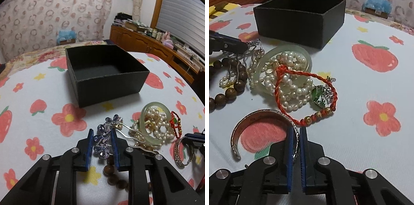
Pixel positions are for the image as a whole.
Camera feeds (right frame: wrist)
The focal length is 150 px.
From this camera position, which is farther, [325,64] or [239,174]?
[325,64]

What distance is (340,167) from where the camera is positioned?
0.08m

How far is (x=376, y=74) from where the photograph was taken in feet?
0.62

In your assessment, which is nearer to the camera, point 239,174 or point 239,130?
point 239,174

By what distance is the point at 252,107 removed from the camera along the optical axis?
0.15 m

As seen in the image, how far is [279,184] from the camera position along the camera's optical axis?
67 mm

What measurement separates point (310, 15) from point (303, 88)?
105 millimetres

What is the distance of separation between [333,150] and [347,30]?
23.5 centimetres

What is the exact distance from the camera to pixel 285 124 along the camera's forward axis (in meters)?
0.14

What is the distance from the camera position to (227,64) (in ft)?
0.62

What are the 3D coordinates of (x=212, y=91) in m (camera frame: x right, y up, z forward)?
(-0.124, 0.012, 0.162)

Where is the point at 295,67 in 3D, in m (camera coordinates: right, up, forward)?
(-0.018, 0.039, 0.165)

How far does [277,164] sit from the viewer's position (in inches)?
3.10

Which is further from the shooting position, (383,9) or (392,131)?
(383,9)

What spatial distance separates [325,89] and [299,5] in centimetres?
24.2

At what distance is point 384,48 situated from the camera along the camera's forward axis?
0.23m

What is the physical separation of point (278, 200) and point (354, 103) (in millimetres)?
118
